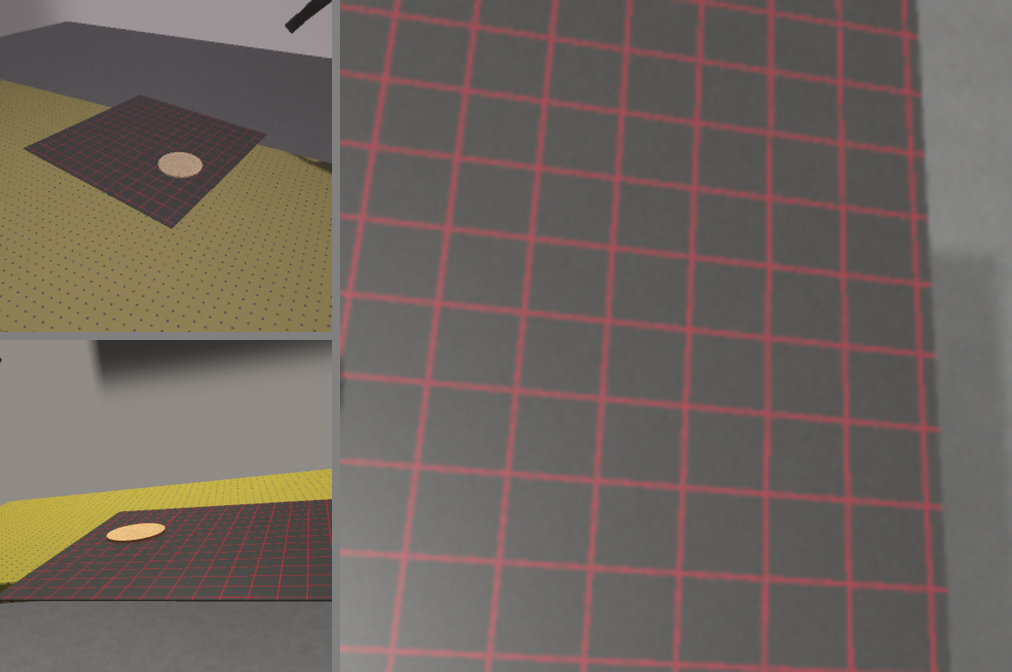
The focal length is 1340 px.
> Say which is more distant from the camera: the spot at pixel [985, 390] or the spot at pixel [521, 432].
The more distant is the spot at pixel [985, 390].
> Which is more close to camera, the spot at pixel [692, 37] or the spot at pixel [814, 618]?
The spot at pixel [814, 618] is the nearer one.
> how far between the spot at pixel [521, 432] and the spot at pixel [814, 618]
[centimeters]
It's about 11.0 centimetres.
